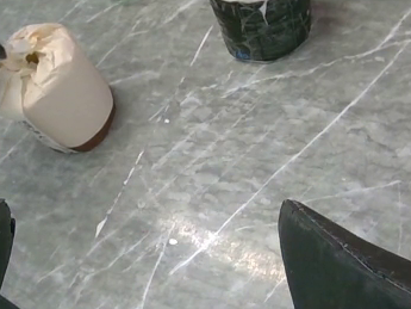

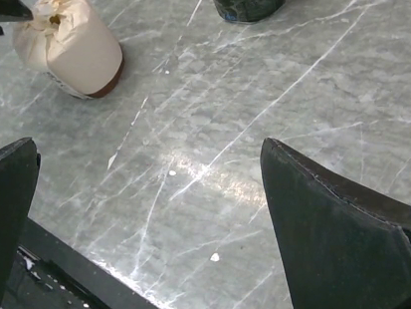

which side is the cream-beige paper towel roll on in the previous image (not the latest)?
left

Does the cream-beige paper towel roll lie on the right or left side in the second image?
left

